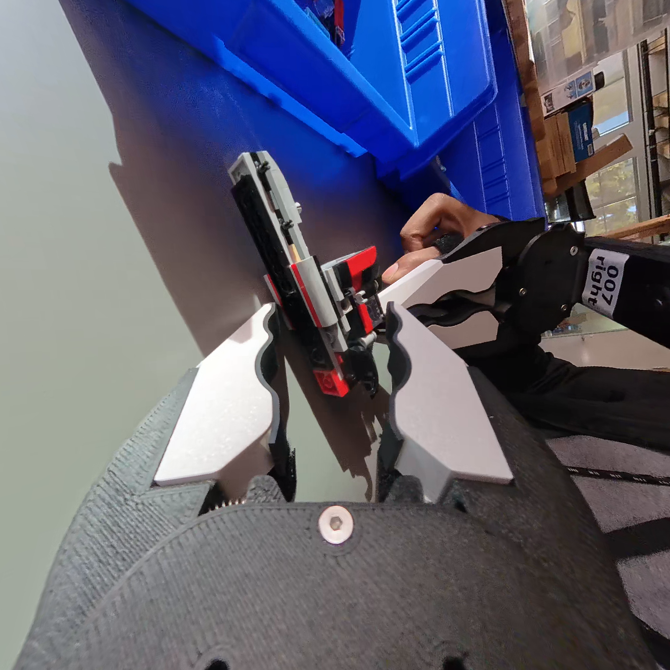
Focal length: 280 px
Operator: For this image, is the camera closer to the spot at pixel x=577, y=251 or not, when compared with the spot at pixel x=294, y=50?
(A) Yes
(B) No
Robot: (B)
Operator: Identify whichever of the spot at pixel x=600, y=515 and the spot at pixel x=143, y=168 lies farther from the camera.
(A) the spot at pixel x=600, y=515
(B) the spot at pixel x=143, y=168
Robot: (A)
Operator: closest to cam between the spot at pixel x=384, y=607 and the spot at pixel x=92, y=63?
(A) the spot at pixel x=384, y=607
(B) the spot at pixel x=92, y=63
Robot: (A)
